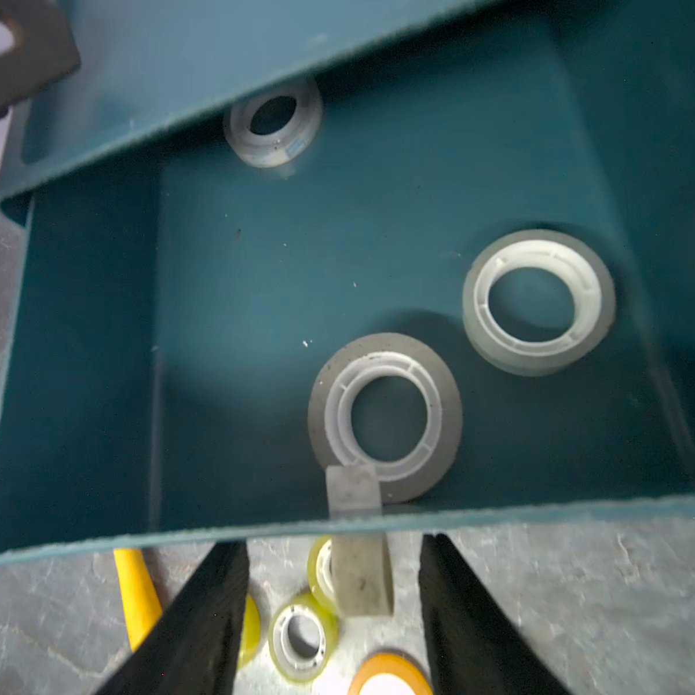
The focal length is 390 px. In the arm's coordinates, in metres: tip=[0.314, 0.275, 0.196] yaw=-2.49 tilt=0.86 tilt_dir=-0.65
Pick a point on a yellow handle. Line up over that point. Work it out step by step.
Yellow handle: pixel (135, 585)
Going straight down, the gripper lands at: (330, 560)
Error right in the picture: about -0.200 m
Error up in the picture: about -0.046 m
Picture right, in the arm's axes = (cos(yaw), sin(yaw)) = (cos(-2.49), sin(-2.49)) = (-0.795, -0.606)
Picture up, in the arm's axes = (-sin(yaw), cos(yaw)) = (0.606, -0.795)
Move = error right * picture right + error up * picture up = -0.200 * (-0.795, -0.606) + (-0.046) * (0.606, -0.795) = (0.131, 0.158) m
Goal = tip + move = (0.314, 0.275) + (0.131, 0.158) = (0.445, 0.433) m
Length of the move = sqrt(0.131^2 + 0.158^2) = 0.205 m
Lined up before the move (within 0.02 m)? 0.205 >= 0.02, so no
